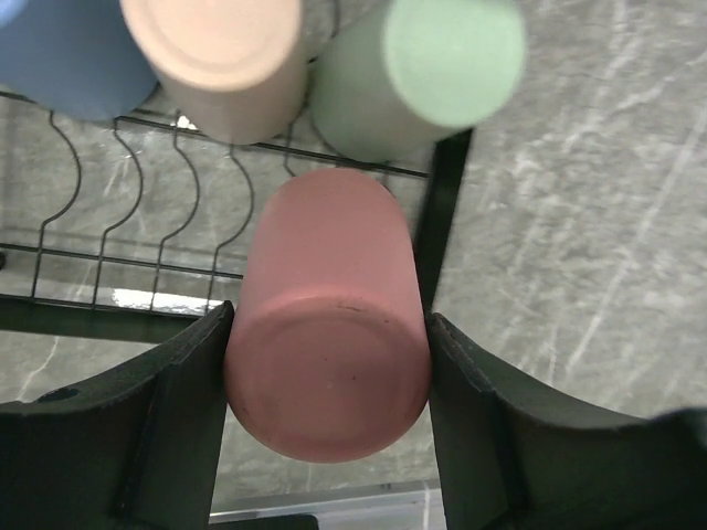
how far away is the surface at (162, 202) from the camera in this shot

About 29.8 centimetres from the camera.

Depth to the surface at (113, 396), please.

About 7.4 centimetres.

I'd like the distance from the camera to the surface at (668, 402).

Looks like 44.2 centimetres.

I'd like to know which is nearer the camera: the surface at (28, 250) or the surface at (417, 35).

Closer: the surface at (417, 35)

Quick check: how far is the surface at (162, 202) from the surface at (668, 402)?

Roughly 51.5 centimetres in a straight line.

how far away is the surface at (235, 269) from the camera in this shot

I'd estimate 31.6 centimetres.

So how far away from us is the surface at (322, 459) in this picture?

That's 12.9 centimetres.

